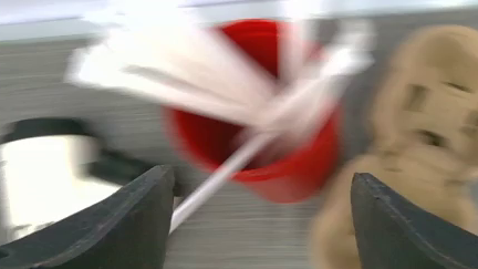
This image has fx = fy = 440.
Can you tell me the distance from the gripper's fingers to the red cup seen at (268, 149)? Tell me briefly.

approx 5.3 in

